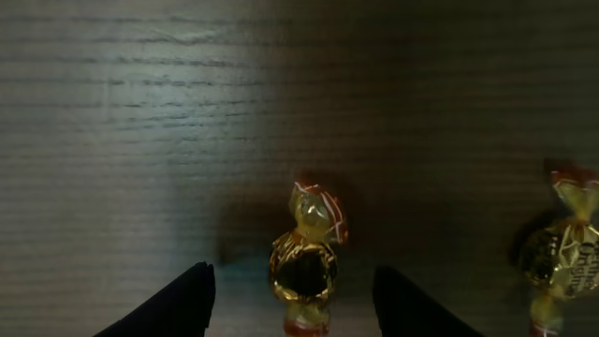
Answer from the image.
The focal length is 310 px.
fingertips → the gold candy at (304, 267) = 1.3 centimeters
